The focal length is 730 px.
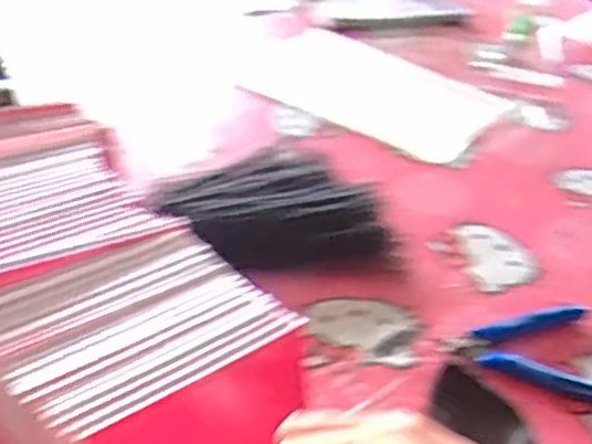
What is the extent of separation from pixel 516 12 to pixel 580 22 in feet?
0.600

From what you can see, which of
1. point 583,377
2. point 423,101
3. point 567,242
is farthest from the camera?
point 423,101

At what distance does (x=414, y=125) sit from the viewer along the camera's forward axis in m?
0.999

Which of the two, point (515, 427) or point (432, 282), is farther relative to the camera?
point (432, 282)

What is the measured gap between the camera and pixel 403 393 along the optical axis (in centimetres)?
46.0

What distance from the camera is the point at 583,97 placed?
84.2 centimetres

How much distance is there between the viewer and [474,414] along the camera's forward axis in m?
0.441

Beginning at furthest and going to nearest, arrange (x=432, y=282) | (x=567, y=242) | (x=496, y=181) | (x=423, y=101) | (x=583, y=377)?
(x=423, y=101), (x=496, y=181), (x=567, y=242), (x=432, y=282), (x=583, y=377)

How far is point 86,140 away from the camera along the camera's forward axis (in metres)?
0.527

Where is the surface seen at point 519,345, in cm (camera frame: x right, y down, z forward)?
(15.3, 8.4, 49.7)

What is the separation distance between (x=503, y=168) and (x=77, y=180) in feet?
1.324

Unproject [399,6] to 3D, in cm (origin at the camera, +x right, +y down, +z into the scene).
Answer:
(15.1, -31.6, 106.4)

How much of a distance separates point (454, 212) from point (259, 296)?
0.267m

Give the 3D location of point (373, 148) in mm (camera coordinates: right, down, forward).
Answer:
(73, -69, 682)

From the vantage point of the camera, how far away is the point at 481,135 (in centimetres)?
72.8

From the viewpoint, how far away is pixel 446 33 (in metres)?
0.966

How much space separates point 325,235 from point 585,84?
49.0 centimetres

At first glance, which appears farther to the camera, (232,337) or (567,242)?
(567,242)

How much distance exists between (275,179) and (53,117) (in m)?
0.172

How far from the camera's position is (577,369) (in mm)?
494

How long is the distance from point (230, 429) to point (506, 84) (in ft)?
1.997

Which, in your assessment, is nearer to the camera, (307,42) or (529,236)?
(529,236)

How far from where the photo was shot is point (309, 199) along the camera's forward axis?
1.854ft
